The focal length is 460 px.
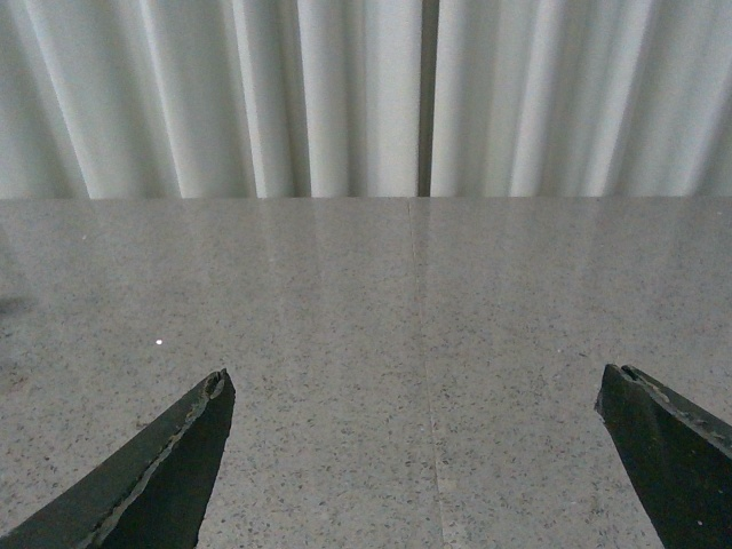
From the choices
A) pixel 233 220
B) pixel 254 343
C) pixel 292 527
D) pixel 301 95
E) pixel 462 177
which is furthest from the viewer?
pixel 462 177

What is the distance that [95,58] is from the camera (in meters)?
0.61

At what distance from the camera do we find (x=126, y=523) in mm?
63

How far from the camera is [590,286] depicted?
1.459ft

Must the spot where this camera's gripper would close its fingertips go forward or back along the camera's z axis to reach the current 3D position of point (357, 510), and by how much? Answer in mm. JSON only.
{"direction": "forward", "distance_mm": 147}

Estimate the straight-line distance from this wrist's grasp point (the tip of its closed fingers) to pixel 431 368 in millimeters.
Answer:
252

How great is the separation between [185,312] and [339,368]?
0.532 ft

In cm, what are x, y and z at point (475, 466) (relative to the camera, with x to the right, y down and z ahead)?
(6.5, 11.1, 27.0)

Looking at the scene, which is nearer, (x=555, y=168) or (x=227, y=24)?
(x=227, y=24)

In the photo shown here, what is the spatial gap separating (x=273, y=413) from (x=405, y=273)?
0.22 meters

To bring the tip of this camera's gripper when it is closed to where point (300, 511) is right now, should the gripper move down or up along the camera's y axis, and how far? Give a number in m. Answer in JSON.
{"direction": "down", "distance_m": 0.104}

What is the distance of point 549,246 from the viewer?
523 millimetres

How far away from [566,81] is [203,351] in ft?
1.89

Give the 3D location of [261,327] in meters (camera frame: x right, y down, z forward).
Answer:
(-0.090, 0.041, 0.392)

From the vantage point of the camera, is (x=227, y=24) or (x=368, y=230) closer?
(x=368, y=230)

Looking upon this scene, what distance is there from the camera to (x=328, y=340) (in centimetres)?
37.7

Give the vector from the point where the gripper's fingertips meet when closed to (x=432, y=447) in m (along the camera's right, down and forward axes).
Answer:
(0.033, 0.082, 0.182)

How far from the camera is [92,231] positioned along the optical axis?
571 mm

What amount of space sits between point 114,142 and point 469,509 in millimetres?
686

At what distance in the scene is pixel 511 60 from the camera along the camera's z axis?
0.60 m

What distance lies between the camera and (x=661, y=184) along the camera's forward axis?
682mm

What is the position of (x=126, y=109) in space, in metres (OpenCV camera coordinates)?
(-0.351, -0.249, 0.659)

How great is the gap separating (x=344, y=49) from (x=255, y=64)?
0.12 metres

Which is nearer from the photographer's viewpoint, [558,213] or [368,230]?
[368,230]

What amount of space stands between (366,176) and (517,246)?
10.78 inches

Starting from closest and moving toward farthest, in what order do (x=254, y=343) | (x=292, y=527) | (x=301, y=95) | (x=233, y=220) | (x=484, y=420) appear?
(x=292, y=527), (x=484, y=420), (x=254, y=343), (x=233, y=220), (x=301, y=95)

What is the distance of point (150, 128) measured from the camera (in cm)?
68.2
